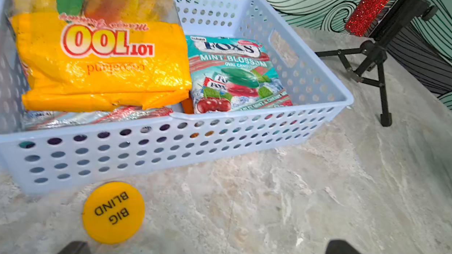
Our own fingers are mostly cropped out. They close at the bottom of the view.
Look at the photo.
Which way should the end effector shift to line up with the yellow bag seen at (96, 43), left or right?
Left.

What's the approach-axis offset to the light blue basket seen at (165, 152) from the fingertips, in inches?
It's 4.8 inches.

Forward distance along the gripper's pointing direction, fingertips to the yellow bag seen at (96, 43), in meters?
Still 0.136 meters.

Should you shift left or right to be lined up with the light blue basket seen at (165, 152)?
That's left.

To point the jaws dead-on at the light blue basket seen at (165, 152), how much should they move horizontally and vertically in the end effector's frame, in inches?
Move 1.5 inches left and 1.7 inches down.

